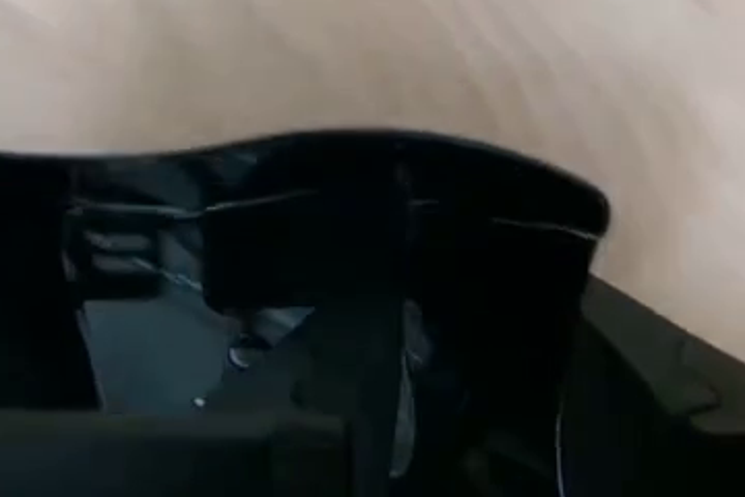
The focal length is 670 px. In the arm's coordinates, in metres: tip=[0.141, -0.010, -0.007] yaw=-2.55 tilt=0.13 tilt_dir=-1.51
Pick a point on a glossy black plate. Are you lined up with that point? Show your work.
Glossy black plate: at (143, 282)
Spot straight below the gripper: (455, 269)
Gap right in the image ~ -0.051 m
Gap up in the image ~ -0.002 m
Image right, in the arm's axes = (cos(yaw), sin(yaw)) = (cos(-2.55), sin(-2.55)) = (-0.830, -0.558)
Image up, in the arm's axes = (-sin(yaw), cos(yaw)) = (0.558, -0.830)
Move = gap right * image right + gap up * image up = -0.051 * (-0.830, -0.558) + (-0.002) * (0.558, -0.830) = (0.041, 0.030) m
Goal = tip + move = (0.141, -0.010) + (0.041, 0.030) = (0.182, 0.020) m
Length of the move = sqrt(0.041**2 + 0.030**2) = 0.051 m
Lined up (within 0.02 m)? 0.051 >= 0.02, so no
